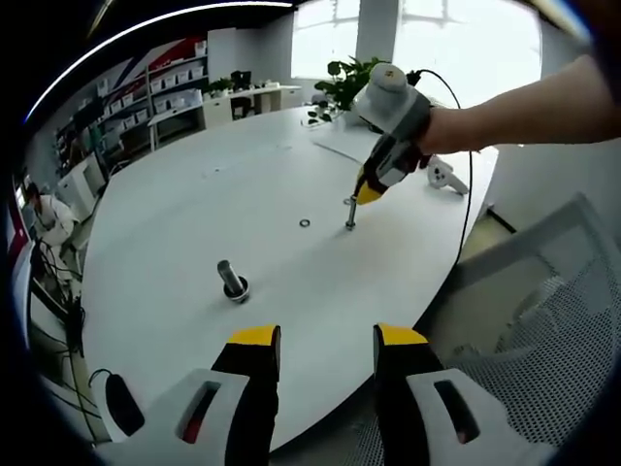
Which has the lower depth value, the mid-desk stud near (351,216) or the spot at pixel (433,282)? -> The spot at pixel (433,282)
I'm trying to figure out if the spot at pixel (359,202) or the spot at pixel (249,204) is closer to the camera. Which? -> The spot at pixel (359,202)
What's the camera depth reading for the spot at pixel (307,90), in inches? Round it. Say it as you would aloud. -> One hundred thirty-one inches
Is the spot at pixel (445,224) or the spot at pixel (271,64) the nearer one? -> The spot at pixel (445,224)
